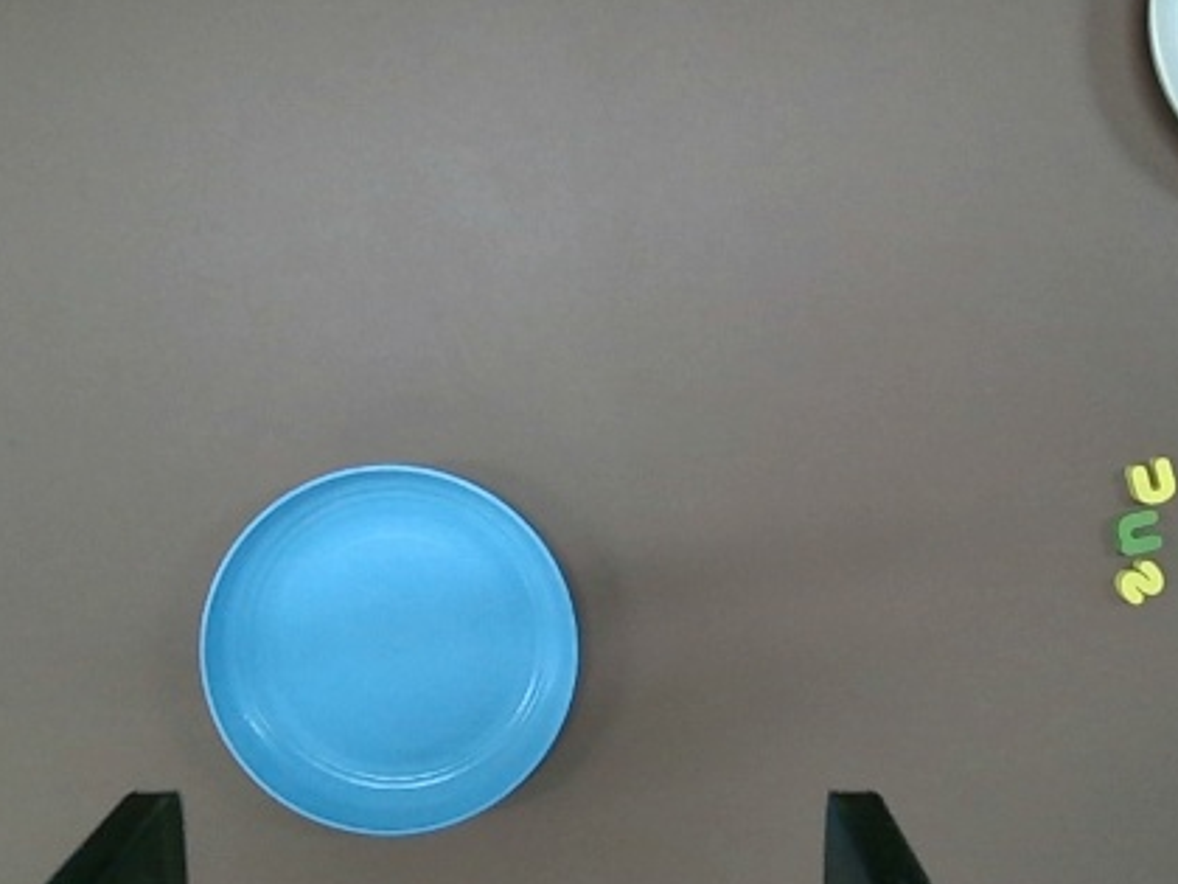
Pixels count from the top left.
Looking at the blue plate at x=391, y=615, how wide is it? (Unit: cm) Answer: 19.7
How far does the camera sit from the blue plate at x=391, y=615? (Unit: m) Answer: 0.591
